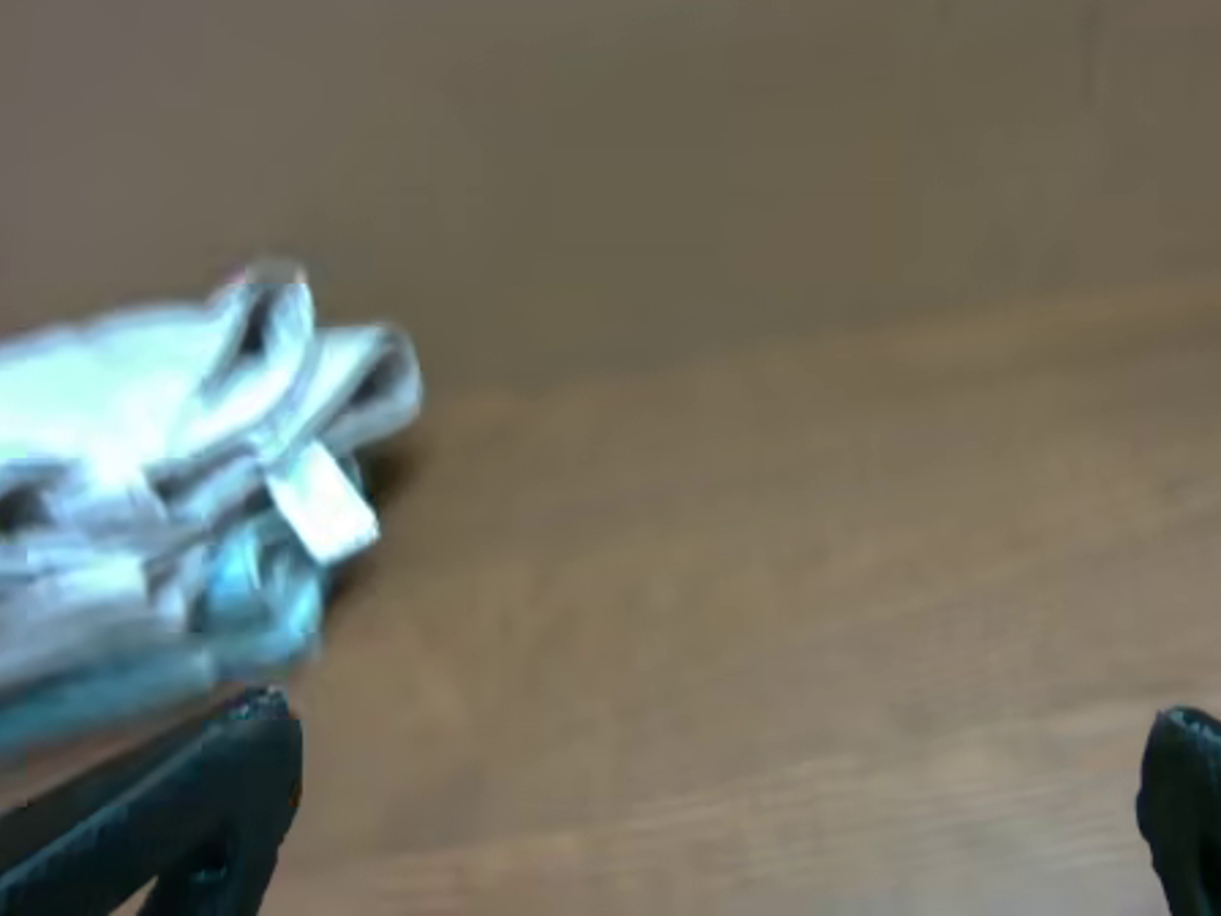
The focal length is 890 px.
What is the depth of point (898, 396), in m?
0.542
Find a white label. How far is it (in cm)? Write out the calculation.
Pixel: (322, 505)
Edge pixels: (290, 460), (354, 552)
Span in pixels = √((354 − 290)² + (552 − 460)²) = 112 px
Real span ≈ 5.2 cm
Depth = focal length × real span ÷ span in pixels = 890 × 5.2 ÷ 112 = 41.3 cm
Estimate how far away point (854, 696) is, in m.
0.335
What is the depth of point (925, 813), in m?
0.287
